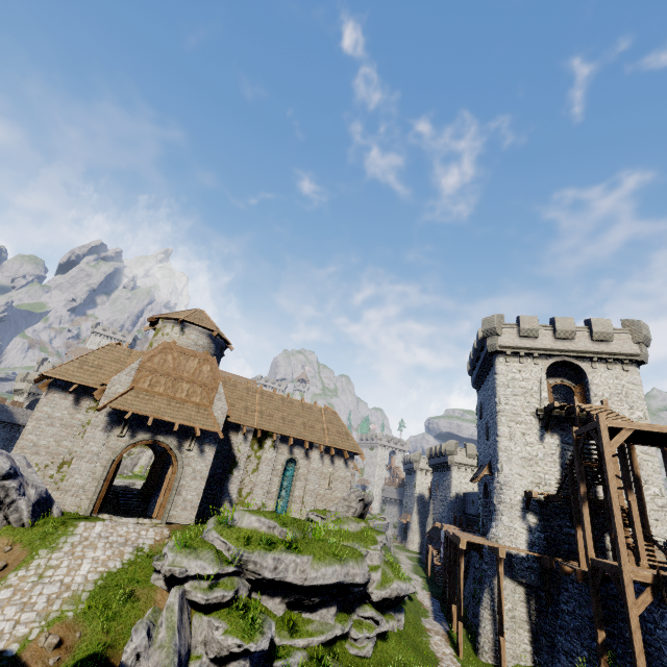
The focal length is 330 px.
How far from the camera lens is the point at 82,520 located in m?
14.8

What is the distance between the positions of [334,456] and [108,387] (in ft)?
54.0

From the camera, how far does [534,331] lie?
88.6 feet

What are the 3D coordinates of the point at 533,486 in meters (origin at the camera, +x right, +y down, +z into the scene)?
(13.83, 10.58, 23.11)

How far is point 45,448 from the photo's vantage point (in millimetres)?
17812

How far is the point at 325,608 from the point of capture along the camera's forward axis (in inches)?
600

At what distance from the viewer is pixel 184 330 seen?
23531mm

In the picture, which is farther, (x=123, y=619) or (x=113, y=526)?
(x=113, y=526)

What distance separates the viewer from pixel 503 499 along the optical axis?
23062 mm

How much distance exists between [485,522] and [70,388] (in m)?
32.0

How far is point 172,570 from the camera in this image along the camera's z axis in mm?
11734

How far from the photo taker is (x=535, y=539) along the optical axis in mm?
21422

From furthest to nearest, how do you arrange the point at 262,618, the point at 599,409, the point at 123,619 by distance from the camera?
1. the point at 599,409
2. the point at 262,618
3. the point at 123,619

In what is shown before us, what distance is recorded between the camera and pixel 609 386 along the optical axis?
81.7ft

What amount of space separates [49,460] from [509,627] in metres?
27.3

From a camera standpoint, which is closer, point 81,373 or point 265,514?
point 265,514

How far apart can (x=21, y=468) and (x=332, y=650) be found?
52.4ft

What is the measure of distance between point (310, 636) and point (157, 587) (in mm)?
6635

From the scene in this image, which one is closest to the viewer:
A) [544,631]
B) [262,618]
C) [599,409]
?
[262,618]

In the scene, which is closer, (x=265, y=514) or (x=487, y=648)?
(x=265, y=514)

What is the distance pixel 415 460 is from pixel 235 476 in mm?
53579

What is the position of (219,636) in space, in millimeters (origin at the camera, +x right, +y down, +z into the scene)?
(-3831, 10163, 11195)

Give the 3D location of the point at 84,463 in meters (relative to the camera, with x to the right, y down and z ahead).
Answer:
(-12.04, 6.29, 16.16)
